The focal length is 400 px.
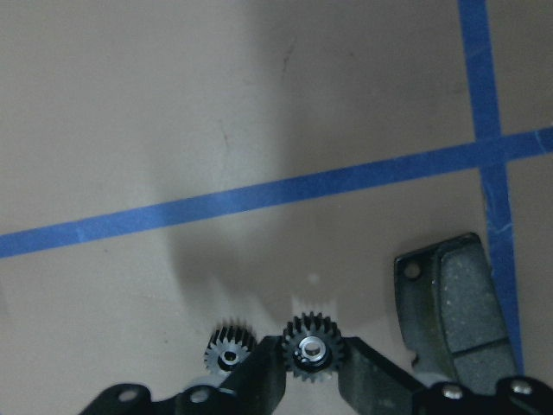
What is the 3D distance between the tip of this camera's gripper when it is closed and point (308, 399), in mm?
33

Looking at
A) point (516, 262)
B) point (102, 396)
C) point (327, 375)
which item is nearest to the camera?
point (102, 396)

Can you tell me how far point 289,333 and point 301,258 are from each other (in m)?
0.034

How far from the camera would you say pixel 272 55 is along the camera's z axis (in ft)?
0.490

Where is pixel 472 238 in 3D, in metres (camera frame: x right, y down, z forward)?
(0.075, 0.011, 0.155)

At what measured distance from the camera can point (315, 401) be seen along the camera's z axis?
17.9 centimetres

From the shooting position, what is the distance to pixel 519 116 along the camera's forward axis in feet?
0.494

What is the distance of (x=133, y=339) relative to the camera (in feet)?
0.576

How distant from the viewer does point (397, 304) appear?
16.5 cm

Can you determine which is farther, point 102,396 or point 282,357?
point 282,357

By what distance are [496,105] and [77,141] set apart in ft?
0.532

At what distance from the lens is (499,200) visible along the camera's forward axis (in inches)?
6.19

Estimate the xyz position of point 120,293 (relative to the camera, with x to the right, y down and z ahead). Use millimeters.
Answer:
(-68, 36, 171)

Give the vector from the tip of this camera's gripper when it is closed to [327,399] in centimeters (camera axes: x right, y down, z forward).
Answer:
(0.9, 2.7, 1.8)

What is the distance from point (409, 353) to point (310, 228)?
0.070 metres

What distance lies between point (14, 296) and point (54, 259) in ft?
0.088

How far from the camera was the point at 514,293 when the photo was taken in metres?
0.165

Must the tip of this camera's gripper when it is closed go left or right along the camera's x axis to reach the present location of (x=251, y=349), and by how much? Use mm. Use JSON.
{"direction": "left", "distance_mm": 24}

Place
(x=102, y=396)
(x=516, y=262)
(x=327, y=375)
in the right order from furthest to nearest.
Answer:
(x=516, y=262) > (x=327, y=375) > (x=102, y=396)

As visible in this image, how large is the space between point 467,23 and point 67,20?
14.8 cm

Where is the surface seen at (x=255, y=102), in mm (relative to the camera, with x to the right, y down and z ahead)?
(-9, -41, 153)

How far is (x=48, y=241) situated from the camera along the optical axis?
0.551 feet

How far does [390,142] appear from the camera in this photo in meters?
0.154

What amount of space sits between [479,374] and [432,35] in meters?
0.135

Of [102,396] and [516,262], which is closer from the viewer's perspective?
[102,396]

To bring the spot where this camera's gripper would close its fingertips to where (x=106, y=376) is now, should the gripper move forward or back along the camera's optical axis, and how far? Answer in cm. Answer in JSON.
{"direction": "forward", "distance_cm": 2.0}

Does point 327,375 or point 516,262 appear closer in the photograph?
point 327,375
